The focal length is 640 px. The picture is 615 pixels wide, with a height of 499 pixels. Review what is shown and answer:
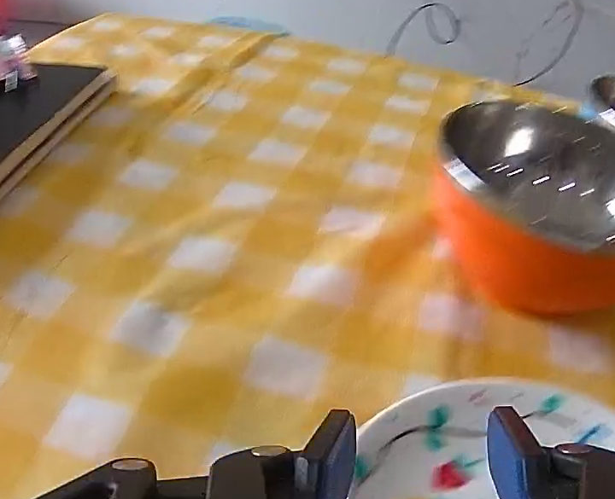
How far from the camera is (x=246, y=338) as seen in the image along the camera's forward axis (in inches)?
10.79

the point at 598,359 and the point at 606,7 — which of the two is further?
the point at 606,7

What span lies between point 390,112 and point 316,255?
0.188 meters

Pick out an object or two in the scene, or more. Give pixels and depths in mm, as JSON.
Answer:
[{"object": "plate", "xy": [467, 496], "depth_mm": 202}]

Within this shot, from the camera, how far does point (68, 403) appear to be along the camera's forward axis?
0.237m

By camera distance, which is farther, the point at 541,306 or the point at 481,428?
the point at 541,306

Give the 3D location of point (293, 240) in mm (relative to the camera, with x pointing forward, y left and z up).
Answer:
(332, 7, 4)

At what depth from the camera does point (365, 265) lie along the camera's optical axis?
0.319 meters

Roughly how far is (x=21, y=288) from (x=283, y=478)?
231mm

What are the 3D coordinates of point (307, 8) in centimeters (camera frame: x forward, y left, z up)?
(155.0, 1.7, 61.1)

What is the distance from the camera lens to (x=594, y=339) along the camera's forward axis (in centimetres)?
28.7

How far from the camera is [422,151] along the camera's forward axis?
1.390 ft

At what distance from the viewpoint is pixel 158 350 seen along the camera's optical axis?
0.264 meters

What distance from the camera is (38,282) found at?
291 mm

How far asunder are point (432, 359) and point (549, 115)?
0.502 feet

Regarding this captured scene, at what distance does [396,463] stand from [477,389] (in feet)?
0.153

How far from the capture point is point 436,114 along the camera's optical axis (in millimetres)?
473
